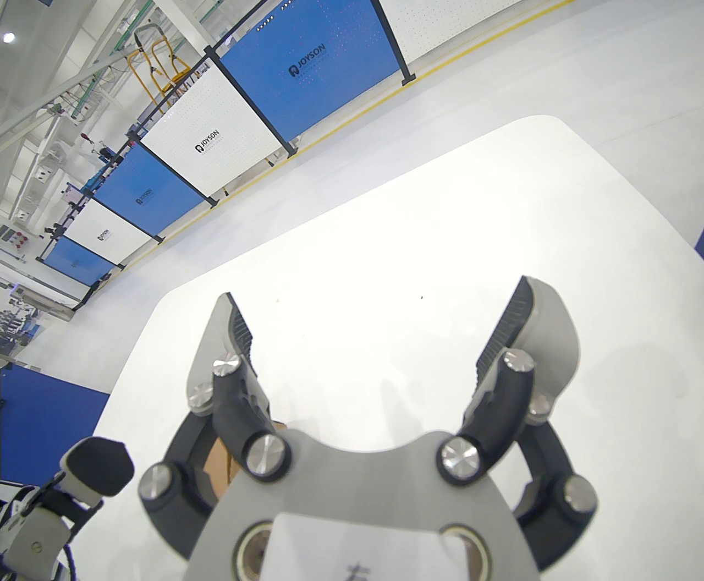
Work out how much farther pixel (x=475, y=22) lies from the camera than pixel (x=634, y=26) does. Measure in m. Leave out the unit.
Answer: 0.74
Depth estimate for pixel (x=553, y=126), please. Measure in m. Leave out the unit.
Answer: 0.34
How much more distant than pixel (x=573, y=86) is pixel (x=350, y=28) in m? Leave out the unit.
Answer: 0.83
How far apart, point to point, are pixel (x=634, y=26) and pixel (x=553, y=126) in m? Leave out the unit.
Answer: 2.16
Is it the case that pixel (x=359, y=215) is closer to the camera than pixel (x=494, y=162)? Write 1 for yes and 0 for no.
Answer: 0
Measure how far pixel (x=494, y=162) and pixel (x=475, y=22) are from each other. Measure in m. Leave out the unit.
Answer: 2.79
